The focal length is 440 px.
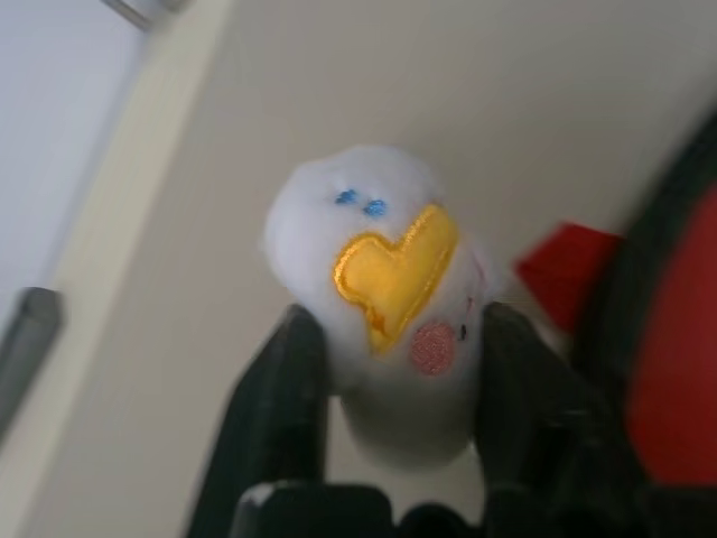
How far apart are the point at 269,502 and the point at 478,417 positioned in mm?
42

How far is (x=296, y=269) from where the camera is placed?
84 millimetres

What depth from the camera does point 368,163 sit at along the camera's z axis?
0.09m

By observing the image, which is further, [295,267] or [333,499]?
[295,267]

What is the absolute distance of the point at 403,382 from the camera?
80mm

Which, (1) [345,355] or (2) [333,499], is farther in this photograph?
(1) [345,355]

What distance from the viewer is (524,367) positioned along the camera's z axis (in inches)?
2.85

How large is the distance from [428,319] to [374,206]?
24 mm

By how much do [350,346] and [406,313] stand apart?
0.01m

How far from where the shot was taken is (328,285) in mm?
81

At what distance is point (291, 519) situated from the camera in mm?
54

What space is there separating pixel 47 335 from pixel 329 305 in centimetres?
45.5

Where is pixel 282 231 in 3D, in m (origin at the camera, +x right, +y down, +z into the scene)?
(-0.015, -0.008, 0.086)

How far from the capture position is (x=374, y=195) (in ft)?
0.28

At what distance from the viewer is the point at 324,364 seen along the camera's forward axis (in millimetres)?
76

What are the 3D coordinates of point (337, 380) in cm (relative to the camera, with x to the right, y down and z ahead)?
(-0.4, 2.0, 8.3)
